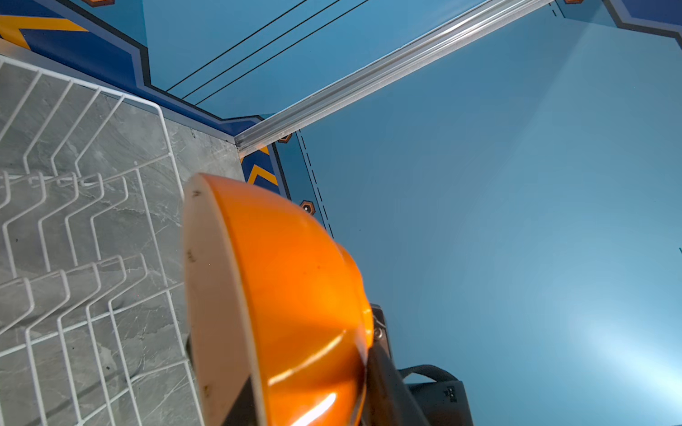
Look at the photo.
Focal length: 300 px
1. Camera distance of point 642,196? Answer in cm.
56.8 cm.
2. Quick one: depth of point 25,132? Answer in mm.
315 mm.
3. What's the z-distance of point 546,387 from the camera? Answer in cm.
60.7 cm.
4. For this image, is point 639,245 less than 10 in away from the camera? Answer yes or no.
No.
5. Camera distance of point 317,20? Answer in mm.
497 mm.
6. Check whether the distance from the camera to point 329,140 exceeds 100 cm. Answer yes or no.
No.
